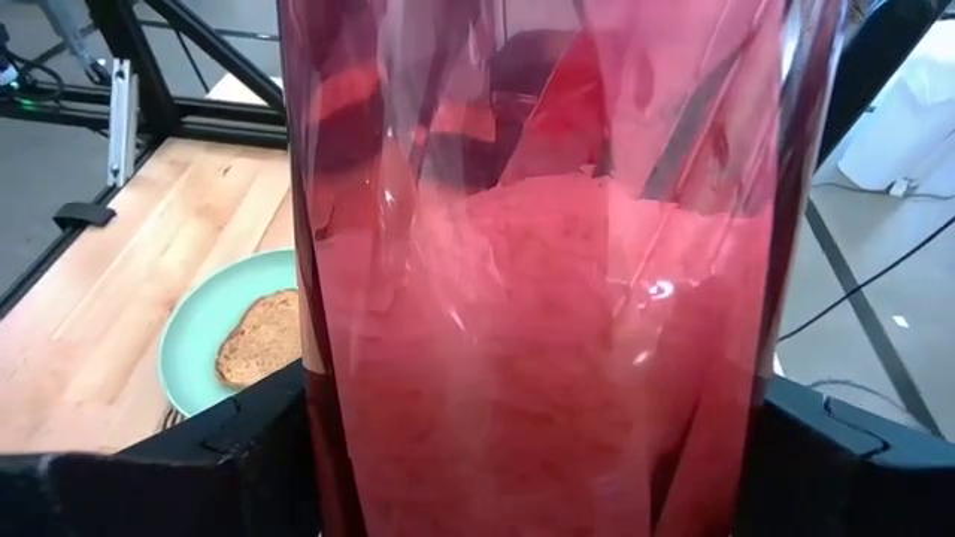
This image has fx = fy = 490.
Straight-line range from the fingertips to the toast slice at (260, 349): 15.1 inches.
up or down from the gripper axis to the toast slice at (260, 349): Down.
